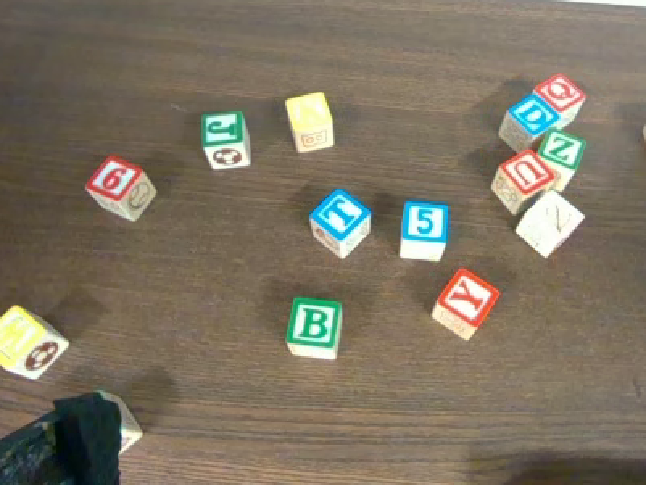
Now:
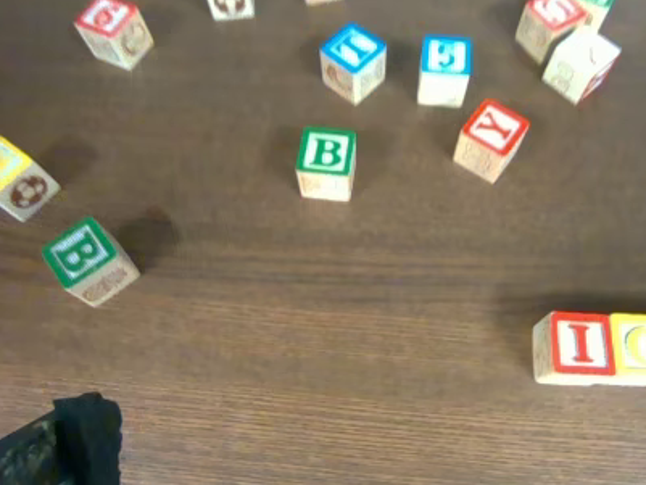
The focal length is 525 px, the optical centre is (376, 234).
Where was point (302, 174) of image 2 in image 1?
[291, 345]
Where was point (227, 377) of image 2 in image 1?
out of view
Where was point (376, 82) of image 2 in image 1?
[361, 238]
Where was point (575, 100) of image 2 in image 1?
[545, 254]
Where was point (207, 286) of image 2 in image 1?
[204, 445]
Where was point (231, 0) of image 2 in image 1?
[228, 155]
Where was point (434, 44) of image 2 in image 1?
[414, 209]
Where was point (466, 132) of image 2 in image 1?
[441, 302]
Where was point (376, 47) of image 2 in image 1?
[361, 213]
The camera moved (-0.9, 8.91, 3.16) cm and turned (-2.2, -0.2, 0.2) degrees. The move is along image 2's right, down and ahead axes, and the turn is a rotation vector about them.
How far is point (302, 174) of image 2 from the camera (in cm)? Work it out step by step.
In image 1: (291, 345)
Lens distortion: small
With the camera's turn undone = (291, 345) rotated by (2.2, 0.2, -0.2) degrees = (294, 324)
Disparity in y = 324 - 174 = 150 px
Pixels from centre = 324 - 234 = 90 px
Depth = (focal length * move down - pixels from centre * move ahead) / disparity = (525 * 8.91 - 90 * 3.16) / 150 = (4677.75 - 284.4) / 150 = 4393.35 / 150 = 29.3 cm
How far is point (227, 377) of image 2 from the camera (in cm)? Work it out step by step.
In image 1: out of view, so can't triangulate
Estimated depth ≈ 27.3 cm
